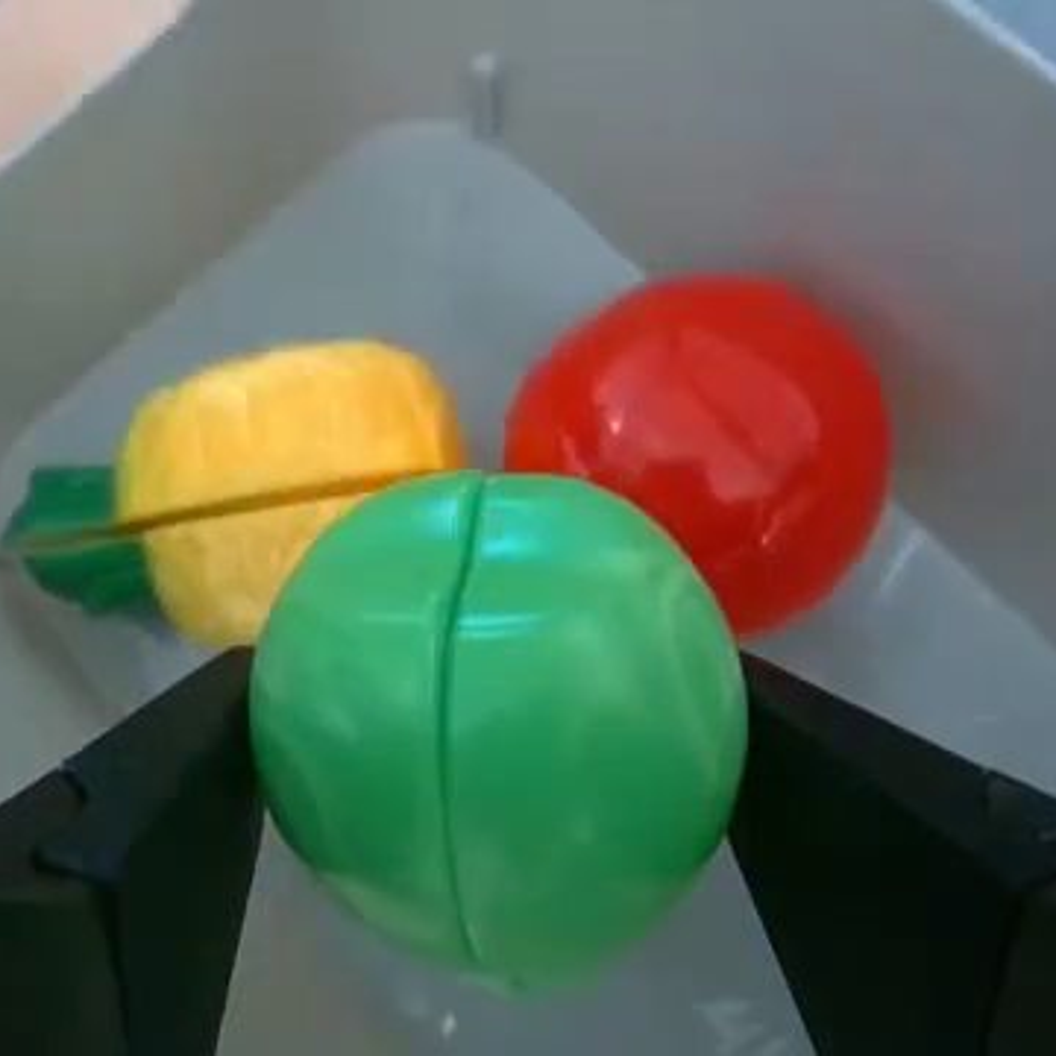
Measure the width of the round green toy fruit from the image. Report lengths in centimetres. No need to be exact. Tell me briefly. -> I'd put it at 4 centimetres.
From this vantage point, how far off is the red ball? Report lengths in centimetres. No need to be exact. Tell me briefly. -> Maybe 12 centimetres.
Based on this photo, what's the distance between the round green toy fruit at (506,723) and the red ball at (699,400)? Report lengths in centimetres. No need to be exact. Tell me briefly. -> Roughly 6 centimetres.
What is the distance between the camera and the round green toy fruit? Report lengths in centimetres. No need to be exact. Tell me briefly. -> About 7 centimetres from the camera.
